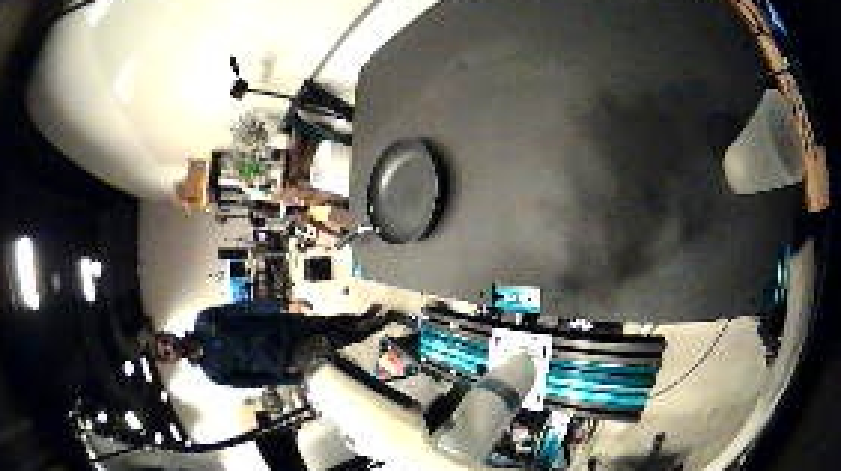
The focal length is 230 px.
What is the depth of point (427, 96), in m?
0.577
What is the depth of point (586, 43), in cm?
28.6
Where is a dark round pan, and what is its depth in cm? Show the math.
Pixel: (410, 177)
Edges: (407, 141), (407, 239)
Size in pixels = 239 - 141 = 98 px
True size ≈ 25.5 cm
Depth = focal length × true size / size in pixels = 230 × 25.5 / 98 = 59.8 cm
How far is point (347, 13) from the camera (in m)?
0.638
